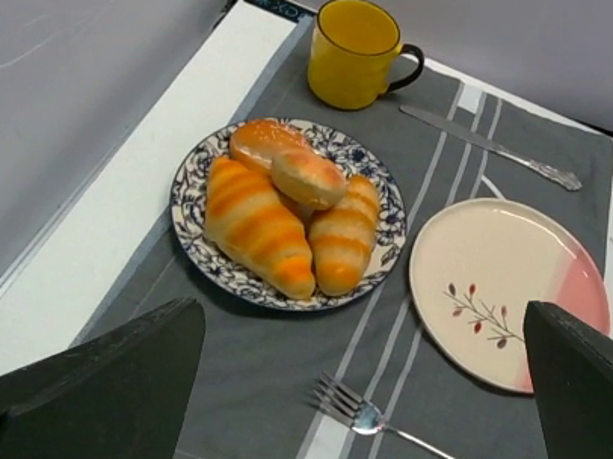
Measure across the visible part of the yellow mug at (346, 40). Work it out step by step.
True size ≈ 11.0 cm
Edge pixels: (325, 3), (379, 96)
Size in the image = √((379 − 325)² + (96 − 3)²) = 108 px
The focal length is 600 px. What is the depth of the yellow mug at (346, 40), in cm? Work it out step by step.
Distance = focal length × true size ÷ size in the image = 600 × 11.0 ÷ 108 = 61.1 cm
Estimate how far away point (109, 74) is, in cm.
55.0
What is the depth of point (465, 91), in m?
0.72
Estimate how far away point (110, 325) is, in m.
0.46
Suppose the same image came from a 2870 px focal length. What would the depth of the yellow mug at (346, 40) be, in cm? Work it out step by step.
Distance = focal length × true size ÷ size in the image = 2870 × 11.0 ÷ 108 = 292.3 cm
